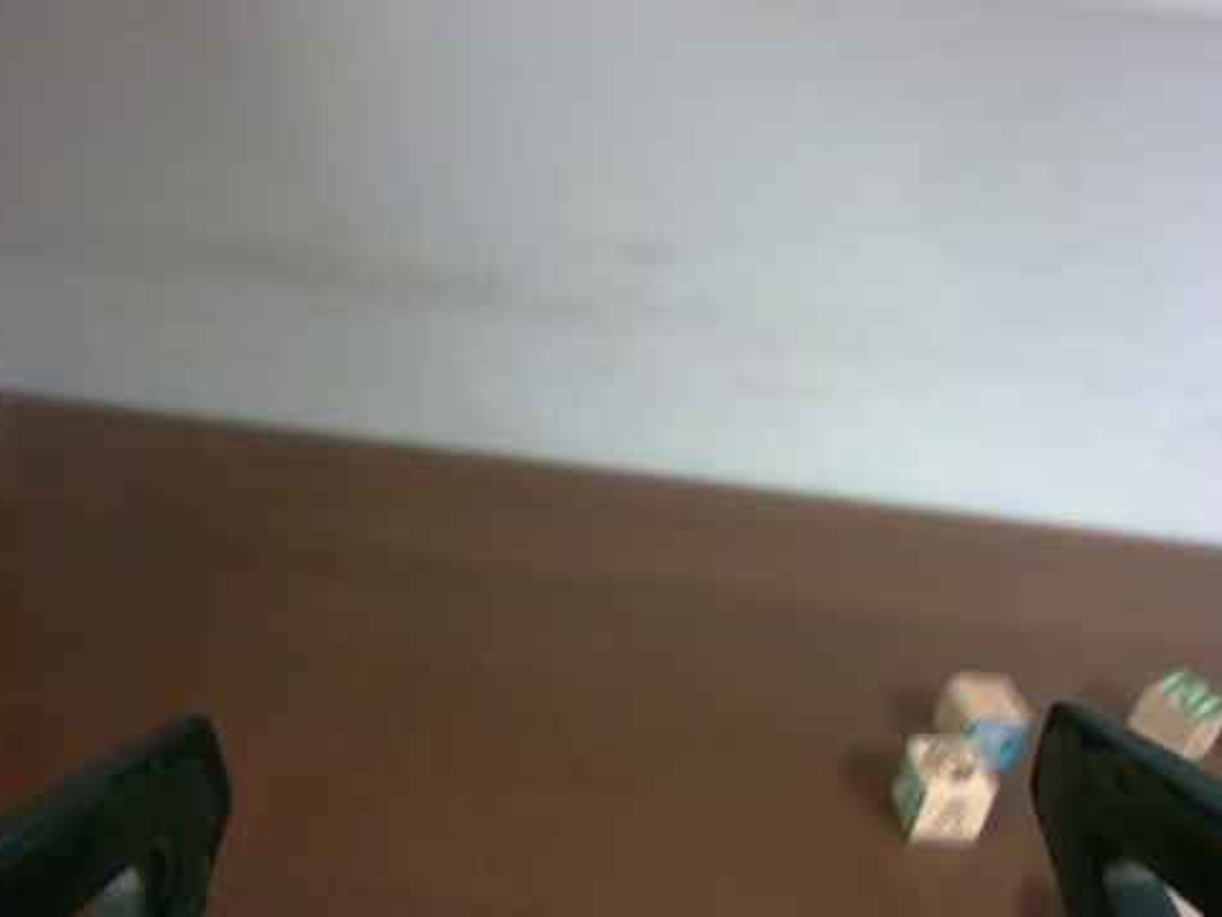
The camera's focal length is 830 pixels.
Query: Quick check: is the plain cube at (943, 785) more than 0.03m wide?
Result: Yep
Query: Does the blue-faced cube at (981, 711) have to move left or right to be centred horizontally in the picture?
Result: left
